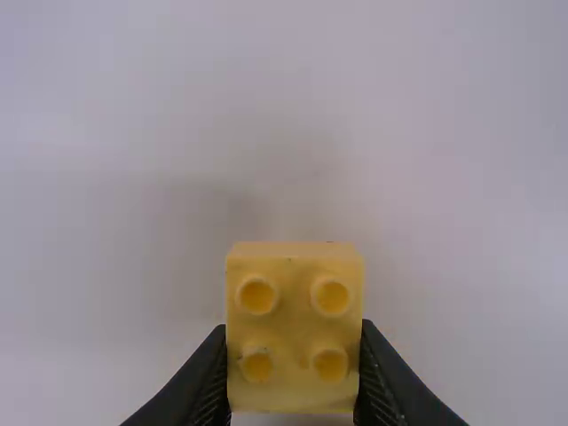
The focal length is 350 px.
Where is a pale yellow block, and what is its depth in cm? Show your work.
Location: (295, 293)
Opposite edges: (227, 327), (360, 327)
Span in the image = 360 − 227 = 133 px
Actual span ≈ 3.1 cm
Distance = focal length × actual span / span in the image = 350 × 3.1 / 133 = 8.2 cm
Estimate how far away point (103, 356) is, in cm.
13.4
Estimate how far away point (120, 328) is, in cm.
13.2
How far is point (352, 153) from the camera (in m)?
0.119
